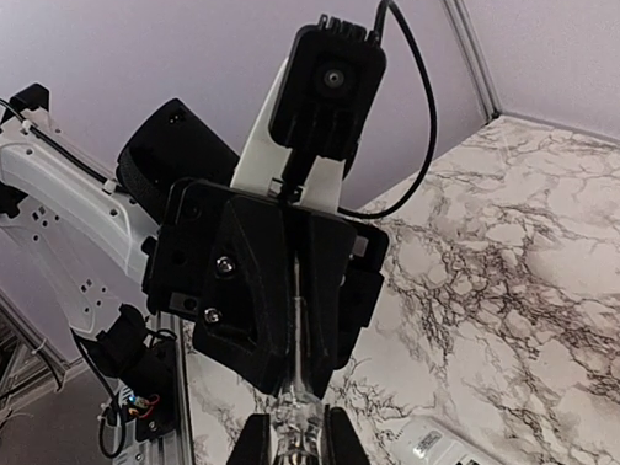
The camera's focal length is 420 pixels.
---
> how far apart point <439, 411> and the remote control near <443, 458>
0.063 m
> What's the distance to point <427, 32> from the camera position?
0.730 m
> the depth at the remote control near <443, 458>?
0.293 m
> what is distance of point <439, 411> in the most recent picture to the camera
0.353 m
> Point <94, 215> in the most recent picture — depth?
0.292 m
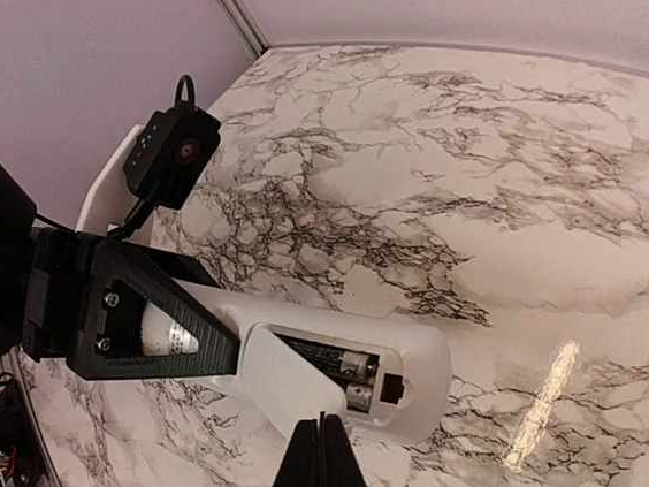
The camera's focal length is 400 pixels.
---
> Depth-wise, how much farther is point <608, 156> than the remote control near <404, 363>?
0.155 m
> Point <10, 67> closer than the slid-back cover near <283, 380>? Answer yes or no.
no
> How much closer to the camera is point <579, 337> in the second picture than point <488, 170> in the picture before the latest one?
0.398 m
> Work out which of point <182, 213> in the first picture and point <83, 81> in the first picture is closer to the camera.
point <182, 213> in the first picture
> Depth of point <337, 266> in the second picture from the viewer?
0.341 m
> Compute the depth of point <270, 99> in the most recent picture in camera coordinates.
0.558 m
